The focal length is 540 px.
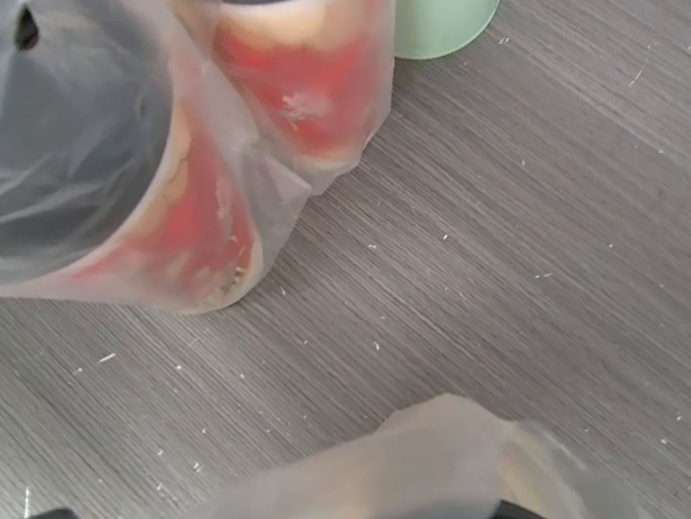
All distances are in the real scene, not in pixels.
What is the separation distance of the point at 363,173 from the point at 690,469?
9.04 inches

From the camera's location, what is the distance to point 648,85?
313mm

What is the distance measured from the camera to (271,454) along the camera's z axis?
0.983 ft

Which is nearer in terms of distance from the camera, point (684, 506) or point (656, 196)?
point (684, 506)

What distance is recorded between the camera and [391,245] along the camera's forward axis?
0.312m

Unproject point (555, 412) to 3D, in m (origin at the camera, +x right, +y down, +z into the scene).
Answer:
(0.113, 0.076, 0.284)

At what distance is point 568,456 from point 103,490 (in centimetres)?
24.9

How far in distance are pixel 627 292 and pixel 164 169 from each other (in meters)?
0.251

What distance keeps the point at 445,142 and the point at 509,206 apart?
2.04 inches

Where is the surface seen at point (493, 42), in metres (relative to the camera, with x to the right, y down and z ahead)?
(0.093, -0.126, 0.329)

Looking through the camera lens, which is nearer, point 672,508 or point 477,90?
point 672,508

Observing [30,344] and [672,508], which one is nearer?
[672,508]

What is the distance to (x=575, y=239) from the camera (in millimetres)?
300

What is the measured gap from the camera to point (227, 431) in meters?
0.304

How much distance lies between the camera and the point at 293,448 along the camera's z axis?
29.9cm

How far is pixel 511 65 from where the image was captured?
0.324 m

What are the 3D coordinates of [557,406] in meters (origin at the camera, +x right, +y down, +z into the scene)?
(0.114, 0.073, 0.284)

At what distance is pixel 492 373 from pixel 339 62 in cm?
17.6

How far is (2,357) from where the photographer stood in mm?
326

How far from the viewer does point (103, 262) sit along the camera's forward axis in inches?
6.34

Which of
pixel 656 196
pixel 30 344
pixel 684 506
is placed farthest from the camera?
pixel 30 344

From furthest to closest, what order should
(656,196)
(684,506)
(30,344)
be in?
(30,344) > (656,196) > (684,506)

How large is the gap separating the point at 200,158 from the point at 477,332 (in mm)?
183
